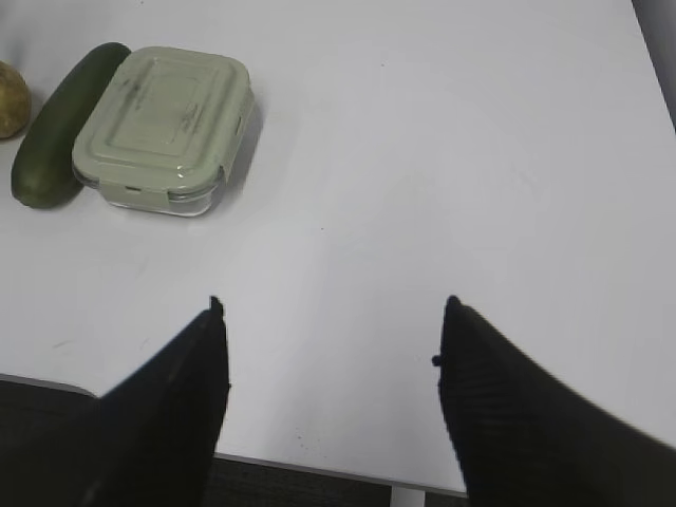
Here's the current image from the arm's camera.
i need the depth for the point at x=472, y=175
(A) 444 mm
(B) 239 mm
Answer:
A
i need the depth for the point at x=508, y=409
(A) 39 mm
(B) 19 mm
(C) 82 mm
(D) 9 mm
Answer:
C
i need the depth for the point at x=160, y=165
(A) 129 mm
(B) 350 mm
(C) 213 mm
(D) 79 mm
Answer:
B
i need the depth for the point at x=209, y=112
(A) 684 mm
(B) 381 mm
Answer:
B
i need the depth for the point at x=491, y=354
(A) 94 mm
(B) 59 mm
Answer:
A
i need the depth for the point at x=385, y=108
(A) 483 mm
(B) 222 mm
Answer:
A
